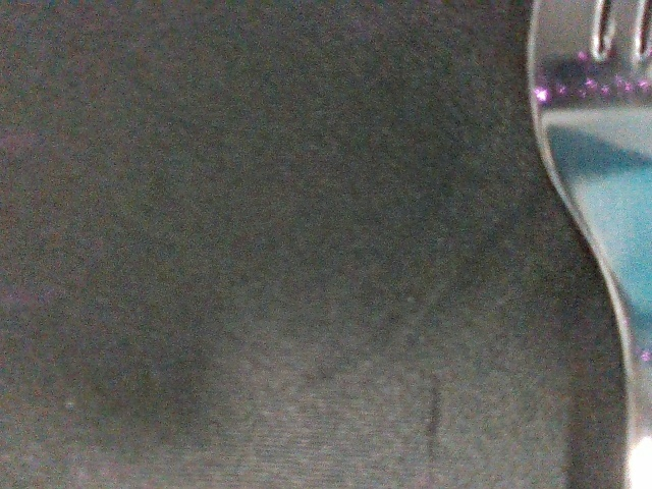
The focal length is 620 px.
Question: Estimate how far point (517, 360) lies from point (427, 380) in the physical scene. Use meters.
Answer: 0.012 meters

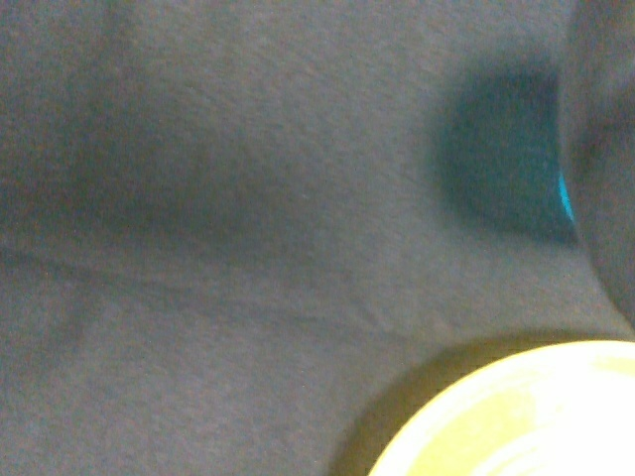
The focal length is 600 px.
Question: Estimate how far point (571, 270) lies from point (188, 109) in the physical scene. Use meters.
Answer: 0.162 meters

